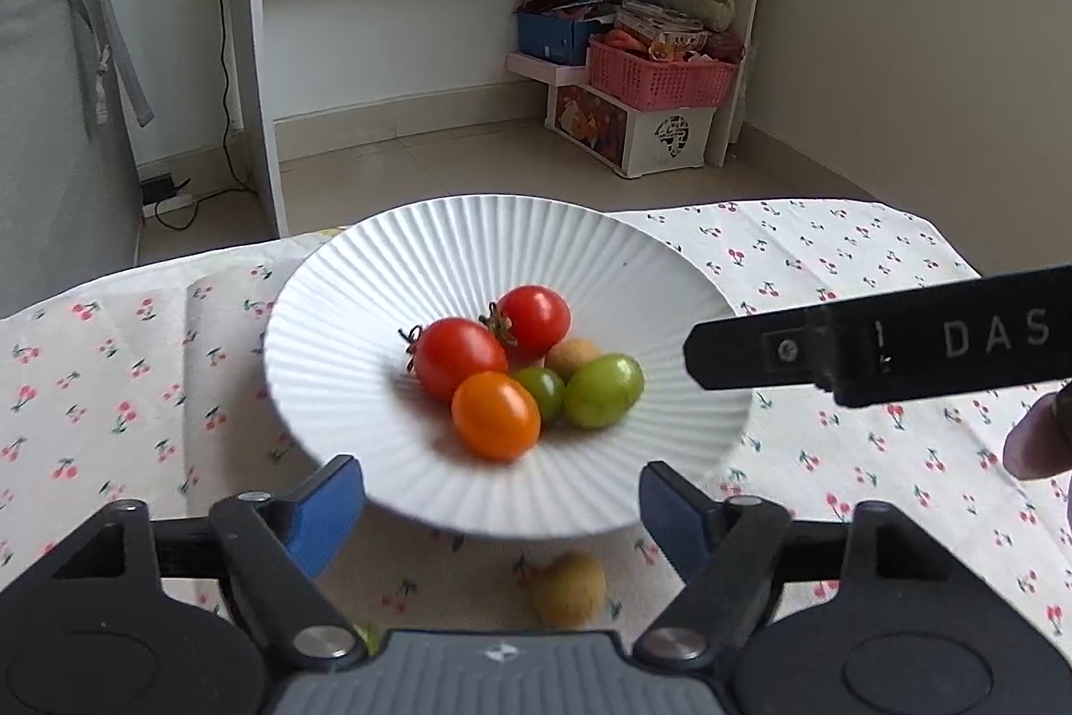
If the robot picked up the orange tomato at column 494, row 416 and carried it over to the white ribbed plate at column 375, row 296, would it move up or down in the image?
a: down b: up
b
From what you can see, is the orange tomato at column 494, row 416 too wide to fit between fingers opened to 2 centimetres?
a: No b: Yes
b
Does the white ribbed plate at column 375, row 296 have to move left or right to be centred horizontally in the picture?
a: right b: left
a
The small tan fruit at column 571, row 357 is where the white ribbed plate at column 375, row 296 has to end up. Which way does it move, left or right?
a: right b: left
a
